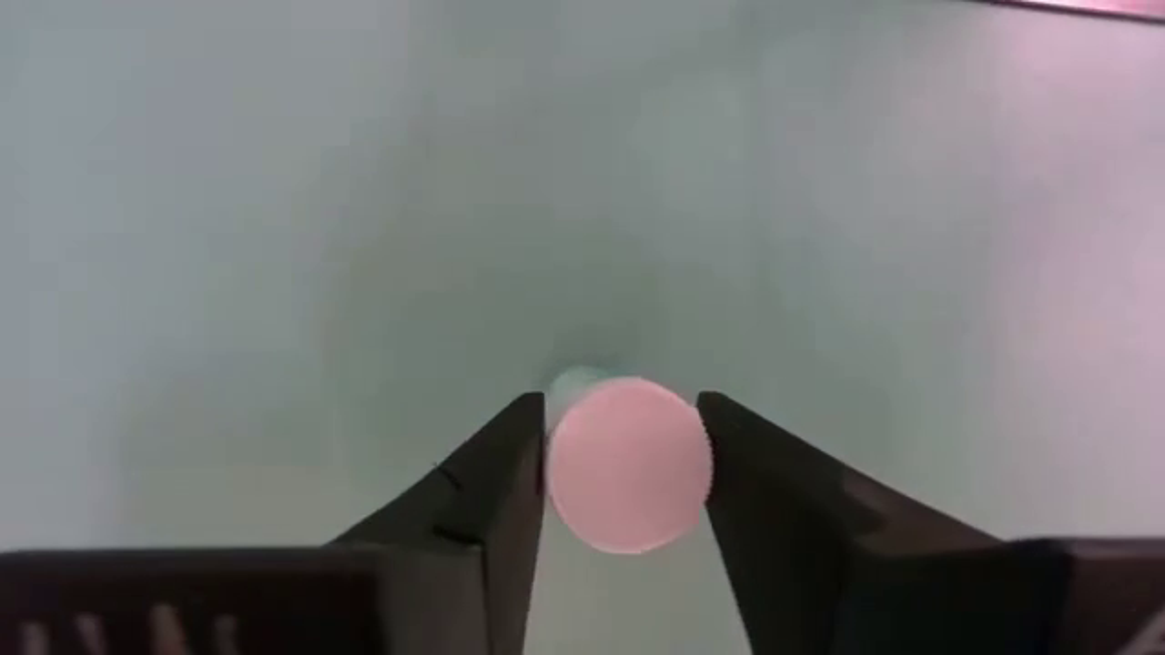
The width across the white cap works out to 0.025 metres.
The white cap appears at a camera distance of 0.088 metres.
